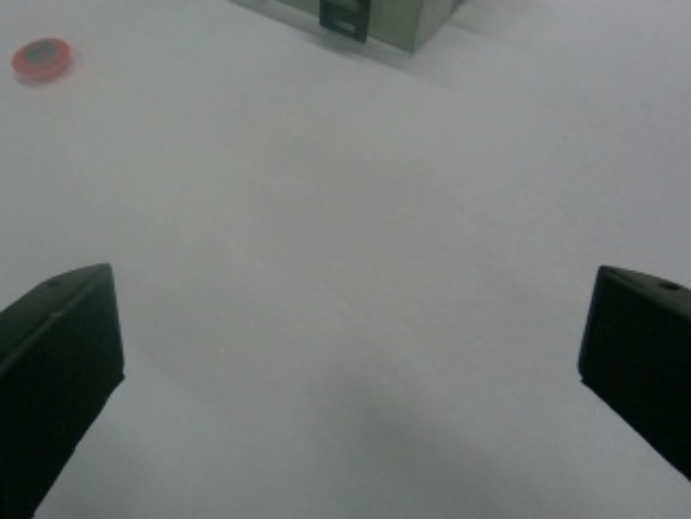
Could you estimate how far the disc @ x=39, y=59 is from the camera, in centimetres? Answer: 22.5cm
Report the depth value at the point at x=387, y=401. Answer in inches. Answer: 6.0in
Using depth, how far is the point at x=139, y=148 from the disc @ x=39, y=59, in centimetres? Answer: 8.3cm
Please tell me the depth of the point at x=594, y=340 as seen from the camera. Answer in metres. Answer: 0.093m
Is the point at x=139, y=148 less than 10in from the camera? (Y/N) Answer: Y
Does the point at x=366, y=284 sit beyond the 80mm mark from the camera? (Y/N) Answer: Y
